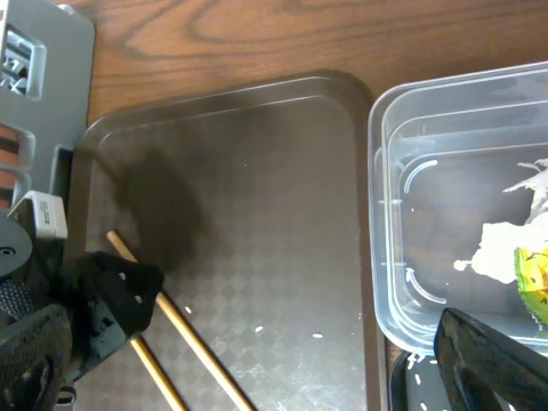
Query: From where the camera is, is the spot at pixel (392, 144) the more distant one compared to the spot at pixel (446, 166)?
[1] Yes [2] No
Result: 2
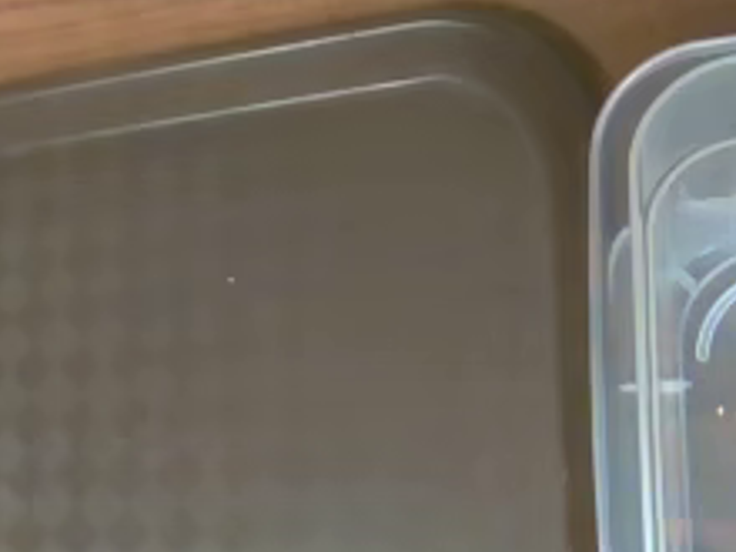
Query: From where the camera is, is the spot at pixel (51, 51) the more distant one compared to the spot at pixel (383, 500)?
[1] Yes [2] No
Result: 1
